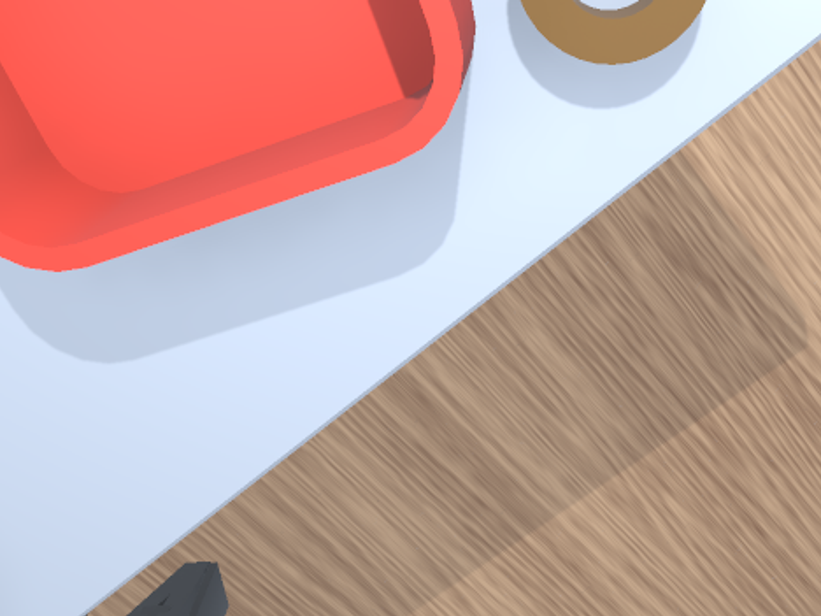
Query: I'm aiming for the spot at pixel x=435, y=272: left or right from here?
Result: left
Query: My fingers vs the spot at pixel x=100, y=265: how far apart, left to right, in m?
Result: left 0.145 m
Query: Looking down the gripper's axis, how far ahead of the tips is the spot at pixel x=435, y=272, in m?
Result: 0.194 m
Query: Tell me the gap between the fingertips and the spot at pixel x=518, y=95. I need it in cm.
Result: 19.7 cm
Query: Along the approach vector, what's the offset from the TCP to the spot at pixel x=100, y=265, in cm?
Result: 19.6 cm
